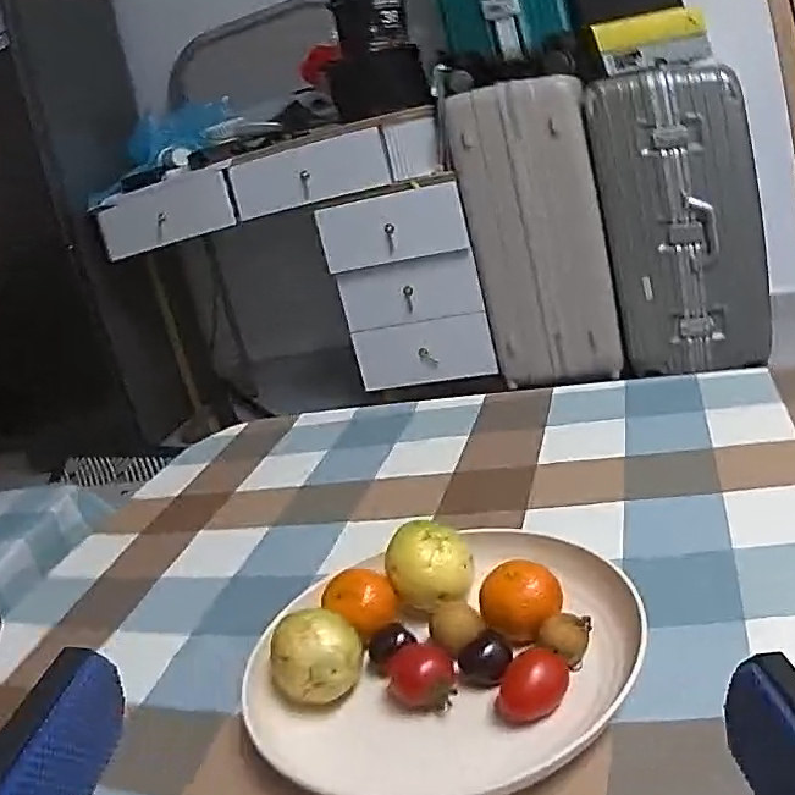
Operator: After a horizontal flip of the picture, would the pale yellow-green fruit at x=318, y=650 sit further to the left or right than the small orange at x=522, y=595?
A. left
B. right
Robot: B. right
Operator: After rotating the image a quarter turn to the left, would the pale yellow-green fruit at x=318, y=650 sit above or below the smaller dark fruit at x=481, y=661?
A. below
B. above
Robot: A. below
